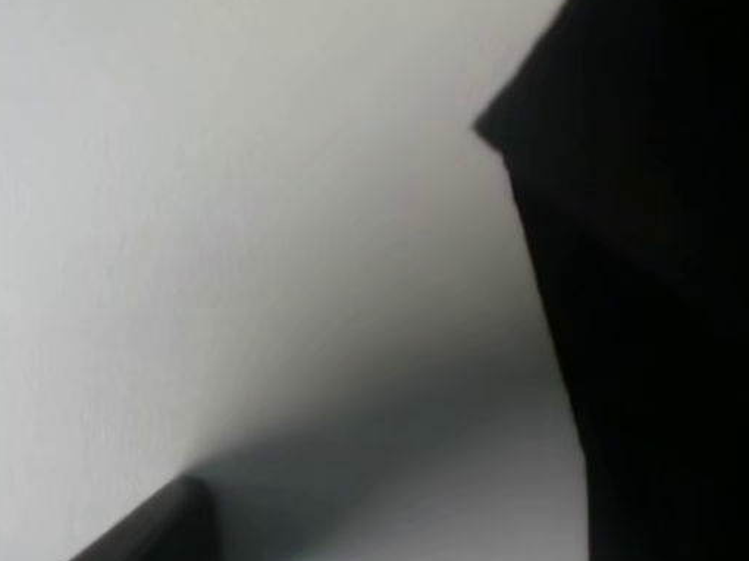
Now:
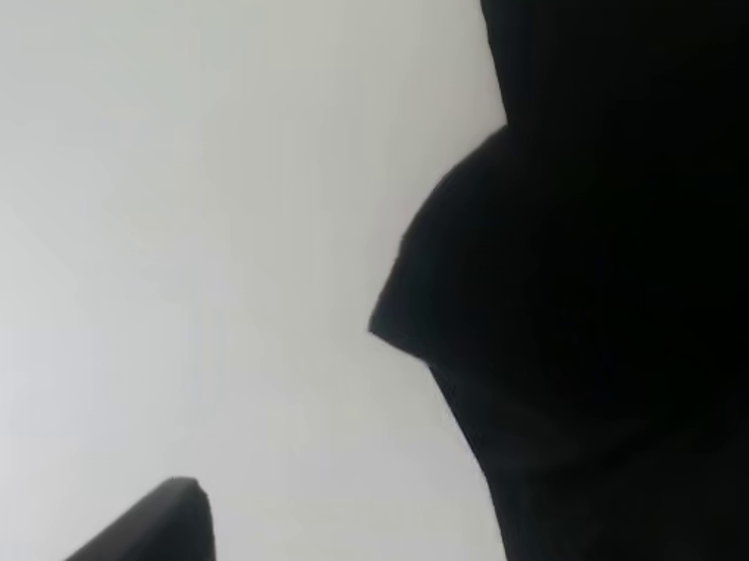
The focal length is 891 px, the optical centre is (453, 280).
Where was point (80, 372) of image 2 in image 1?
out of view
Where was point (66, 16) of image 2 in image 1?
out of view
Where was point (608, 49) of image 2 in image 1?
out of view
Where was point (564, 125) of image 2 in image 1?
out of view
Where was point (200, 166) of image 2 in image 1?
out of view
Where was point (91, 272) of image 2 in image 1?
out of view
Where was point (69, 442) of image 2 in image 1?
out of view
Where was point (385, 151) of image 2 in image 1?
out of view
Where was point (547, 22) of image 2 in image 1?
out of view
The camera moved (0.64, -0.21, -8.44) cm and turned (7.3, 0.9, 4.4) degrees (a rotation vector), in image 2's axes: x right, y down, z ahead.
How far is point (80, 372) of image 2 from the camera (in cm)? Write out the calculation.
In image 1: out of view, so can't triangulate
Depth by eye ≈ 18.0 cm
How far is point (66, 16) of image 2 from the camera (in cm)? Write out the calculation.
In image 1: out of view, so can't triangulate
Depth by eye ≈ 16.4 cm
